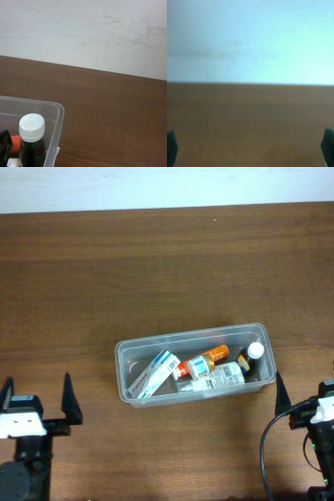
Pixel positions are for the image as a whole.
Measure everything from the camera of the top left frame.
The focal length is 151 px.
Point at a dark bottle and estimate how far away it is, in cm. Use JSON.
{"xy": [32, 138], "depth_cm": 17.4}
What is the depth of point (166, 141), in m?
0.088
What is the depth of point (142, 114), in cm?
39.8
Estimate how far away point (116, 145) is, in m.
0.302
